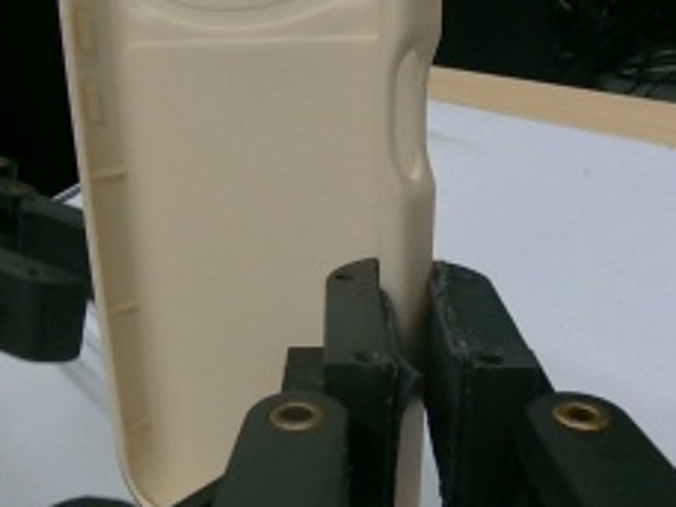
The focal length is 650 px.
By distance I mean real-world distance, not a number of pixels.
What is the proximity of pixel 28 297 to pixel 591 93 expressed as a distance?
52.8 centimetres

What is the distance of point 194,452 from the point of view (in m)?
0.17

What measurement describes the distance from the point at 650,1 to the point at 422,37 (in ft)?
6.76

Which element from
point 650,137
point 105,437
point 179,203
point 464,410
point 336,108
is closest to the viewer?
point 464,410

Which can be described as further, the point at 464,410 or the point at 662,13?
the point at 662,13

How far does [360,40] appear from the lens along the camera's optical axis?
0.339 ft

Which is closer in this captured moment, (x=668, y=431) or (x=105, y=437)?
(x=668, y=431)

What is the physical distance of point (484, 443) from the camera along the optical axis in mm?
72

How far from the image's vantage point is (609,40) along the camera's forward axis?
6.072 feet

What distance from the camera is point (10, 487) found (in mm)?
326

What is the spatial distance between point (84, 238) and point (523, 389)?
0.479 feet

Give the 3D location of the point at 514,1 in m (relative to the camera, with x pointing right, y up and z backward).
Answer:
(0.437, 0.623, -1.605)

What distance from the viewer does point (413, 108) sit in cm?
8.0

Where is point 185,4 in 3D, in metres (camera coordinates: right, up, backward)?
(-0.027, 0.043, -0.114)

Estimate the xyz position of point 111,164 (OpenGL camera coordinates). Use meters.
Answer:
(-0.044, 0.017, -0.126)

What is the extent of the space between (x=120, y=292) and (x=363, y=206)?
70 millimetres

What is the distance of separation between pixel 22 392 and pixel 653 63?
1.93m

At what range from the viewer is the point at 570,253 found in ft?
1.22

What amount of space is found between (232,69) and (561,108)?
49.1 cm

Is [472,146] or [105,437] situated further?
[472,146]

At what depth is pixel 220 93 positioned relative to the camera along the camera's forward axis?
0.12 metres

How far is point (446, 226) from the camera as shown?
16.51 inches

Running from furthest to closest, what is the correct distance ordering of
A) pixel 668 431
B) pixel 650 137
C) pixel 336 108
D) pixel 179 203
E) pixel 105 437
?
1. pixel 650 137
2. pixel 105 437
3. pixel 668 431
4. pixel 179 203
5. pixel 336 108
